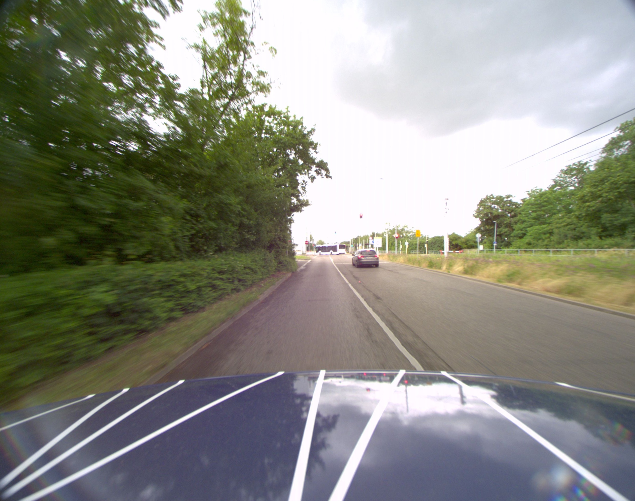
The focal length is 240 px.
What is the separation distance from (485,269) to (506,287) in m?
2.30

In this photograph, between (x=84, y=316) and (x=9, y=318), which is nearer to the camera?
(x=9, y=318)

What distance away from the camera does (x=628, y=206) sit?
24117 millimetres

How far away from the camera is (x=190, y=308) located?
5316mm

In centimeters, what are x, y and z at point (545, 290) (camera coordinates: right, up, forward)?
(662, -118, 664)

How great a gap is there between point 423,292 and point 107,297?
8349 mm

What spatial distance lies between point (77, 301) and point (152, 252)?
2.02 meters

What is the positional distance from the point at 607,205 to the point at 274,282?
3691 cm

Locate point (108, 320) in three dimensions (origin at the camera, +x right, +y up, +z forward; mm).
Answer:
(-2881, -962, 3315)

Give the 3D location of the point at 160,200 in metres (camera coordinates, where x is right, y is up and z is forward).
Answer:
(-3.29, 1.06, 5.05)

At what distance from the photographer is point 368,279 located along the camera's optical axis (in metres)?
12.6

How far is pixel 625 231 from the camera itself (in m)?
23.2

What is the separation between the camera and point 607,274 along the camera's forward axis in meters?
6.78

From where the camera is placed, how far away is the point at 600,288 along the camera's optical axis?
5685 millimetres

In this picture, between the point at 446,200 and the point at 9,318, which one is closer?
the point at 9,318

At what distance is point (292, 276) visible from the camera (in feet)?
48.7

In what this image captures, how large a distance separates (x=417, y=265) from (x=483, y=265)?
24.5 ft

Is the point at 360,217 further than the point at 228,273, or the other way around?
the point at 360,217

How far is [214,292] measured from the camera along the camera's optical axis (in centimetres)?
641

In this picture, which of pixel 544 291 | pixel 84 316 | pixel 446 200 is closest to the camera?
pixel 84 316

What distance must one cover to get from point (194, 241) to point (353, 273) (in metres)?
10.9

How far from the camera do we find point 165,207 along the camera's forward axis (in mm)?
4886

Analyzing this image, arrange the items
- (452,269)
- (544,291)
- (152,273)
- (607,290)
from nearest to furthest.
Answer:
(152,273) → (607,290) → (544,291) → (452,269)
